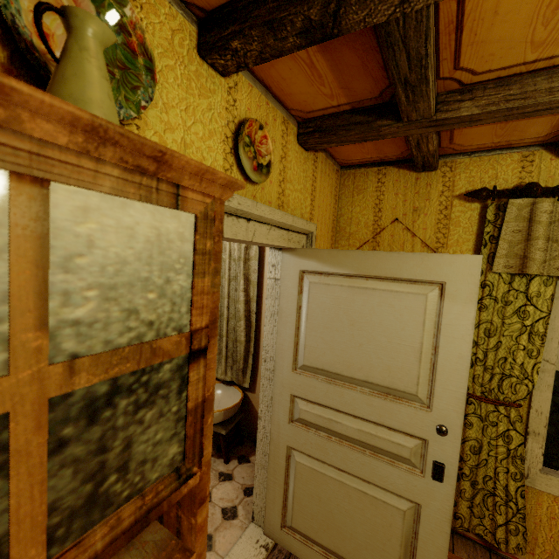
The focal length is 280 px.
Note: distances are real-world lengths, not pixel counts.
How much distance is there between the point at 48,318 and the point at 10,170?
177 millimetres

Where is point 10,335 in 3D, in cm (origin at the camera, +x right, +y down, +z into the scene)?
(-31, 7, 33)

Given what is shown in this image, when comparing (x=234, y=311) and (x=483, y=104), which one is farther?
(x=234, y=311)

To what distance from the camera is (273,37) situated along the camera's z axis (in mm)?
971

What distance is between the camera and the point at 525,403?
6.39 ft

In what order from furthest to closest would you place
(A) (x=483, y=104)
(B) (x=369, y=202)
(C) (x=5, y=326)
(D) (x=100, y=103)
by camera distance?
(B) (x=369, y=202)
(A) (x=483, y=104)
(D) (x=100, y=103)
(C) (x=5, y=326)

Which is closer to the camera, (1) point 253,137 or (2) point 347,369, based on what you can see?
(1) point 253,137

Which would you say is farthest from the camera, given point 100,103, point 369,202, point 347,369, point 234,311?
point 234,311

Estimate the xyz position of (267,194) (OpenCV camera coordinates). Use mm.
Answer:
(-67, -481, 1578)

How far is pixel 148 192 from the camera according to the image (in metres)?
0.45

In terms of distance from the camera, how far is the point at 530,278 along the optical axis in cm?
182

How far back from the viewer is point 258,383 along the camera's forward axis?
3082 mm

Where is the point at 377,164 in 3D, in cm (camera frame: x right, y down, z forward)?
(84, -99, 240)

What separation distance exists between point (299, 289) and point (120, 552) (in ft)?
4.68

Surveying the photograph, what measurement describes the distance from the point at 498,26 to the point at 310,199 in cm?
124

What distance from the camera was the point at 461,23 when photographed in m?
1.00

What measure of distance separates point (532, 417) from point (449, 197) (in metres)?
1.65

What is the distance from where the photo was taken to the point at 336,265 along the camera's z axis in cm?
171

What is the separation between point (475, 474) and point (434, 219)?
1.90 meters

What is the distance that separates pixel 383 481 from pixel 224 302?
2163mm

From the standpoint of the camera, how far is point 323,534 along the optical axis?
5.92 ft

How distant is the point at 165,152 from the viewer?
444mm

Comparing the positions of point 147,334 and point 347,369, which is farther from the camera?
point 347,369
